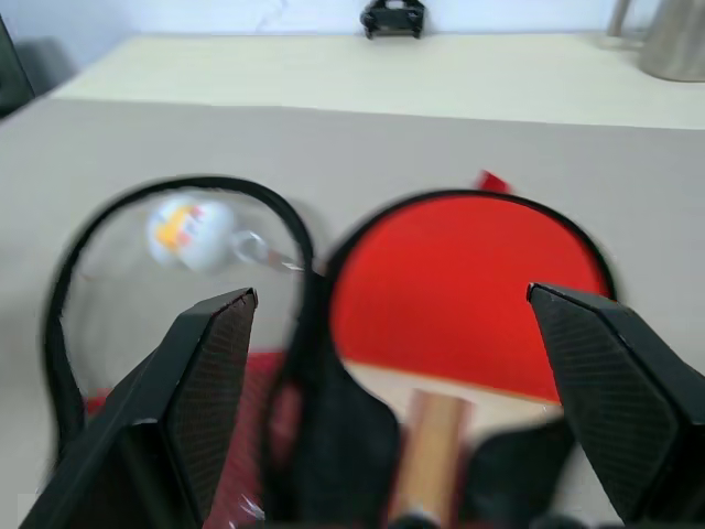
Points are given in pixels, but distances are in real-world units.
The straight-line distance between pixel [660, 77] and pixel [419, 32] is 27.8 centimeters.
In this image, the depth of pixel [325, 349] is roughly 26.5 centimeters.
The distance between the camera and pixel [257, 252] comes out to 33.8 centimeters.
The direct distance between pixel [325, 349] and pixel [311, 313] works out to 2.7 centimeters.
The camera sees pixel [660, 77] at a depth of 43.0 centimeters.
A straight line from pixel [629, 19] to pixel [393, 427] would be 49.7 centimeters long.
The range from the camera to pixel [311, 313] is 27.9 centimeters.
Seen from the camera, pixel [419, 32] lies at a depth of 55.6 centimeters.
